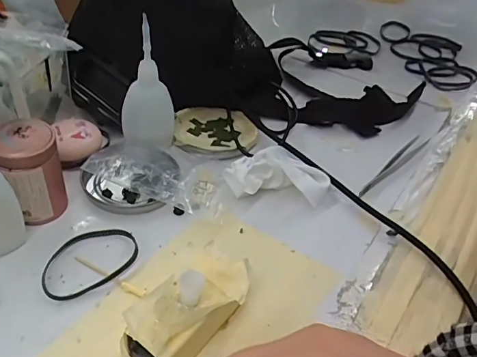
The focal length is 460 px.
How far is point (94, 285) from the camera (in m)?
0.31
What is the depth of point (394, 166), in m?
0.42
